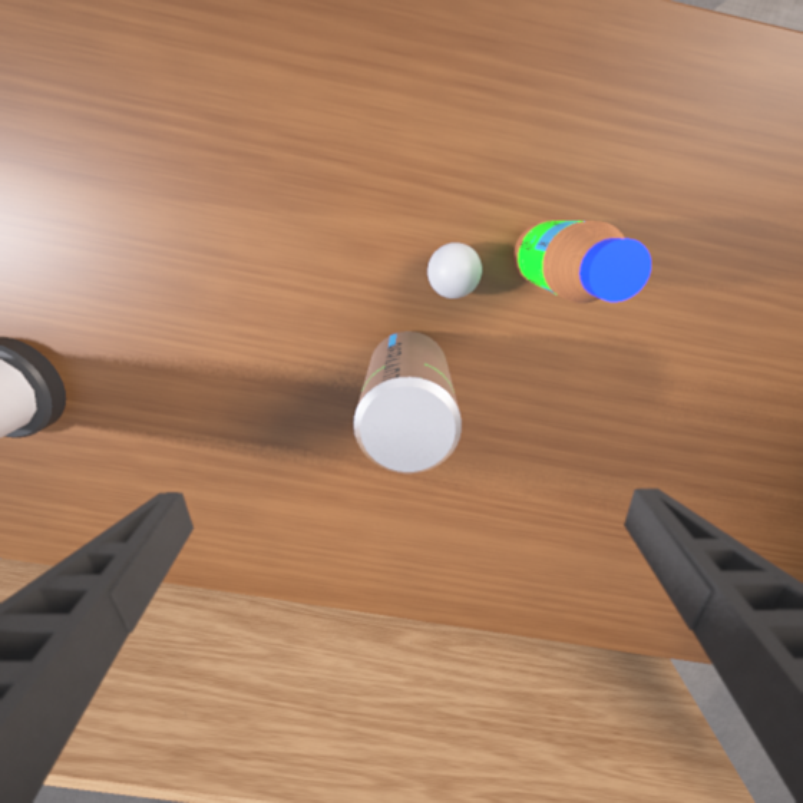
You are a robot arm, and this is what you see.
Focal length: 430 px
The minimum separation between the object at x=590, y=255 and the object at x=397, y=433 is 3.4 inches.
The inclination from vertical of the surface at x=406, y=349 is 0°.
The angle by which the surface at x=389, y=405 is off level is 0°.
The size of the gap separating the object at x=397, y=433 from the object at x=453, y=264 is 1.4 inches.
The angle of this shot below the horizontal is 67°.
